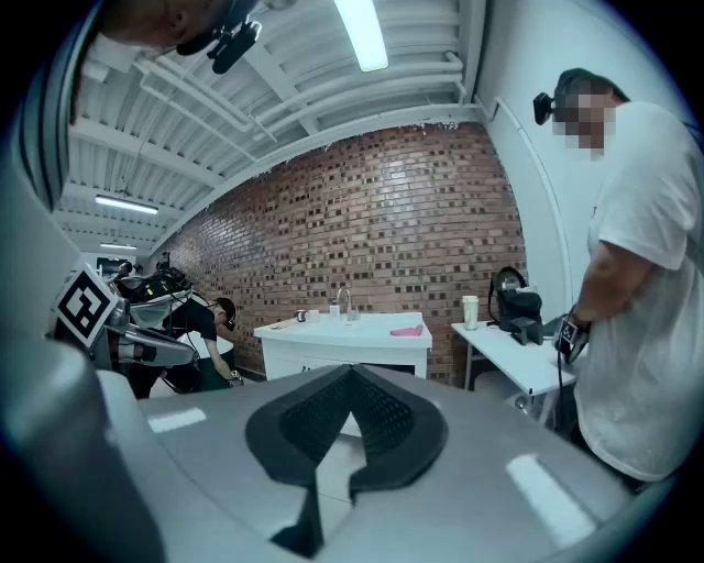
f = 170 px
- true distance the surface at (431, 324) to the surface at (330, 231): 110 cm
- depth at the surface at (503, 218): 100 cm
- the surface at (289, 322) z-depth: 123 cm
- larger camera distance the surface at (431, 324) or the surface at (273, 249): The surface at (273, 249)
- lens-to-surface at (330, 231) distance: 138 cm
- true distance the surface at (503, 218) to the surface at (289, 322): 188 cm
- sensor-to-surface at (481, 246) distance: 105 cm
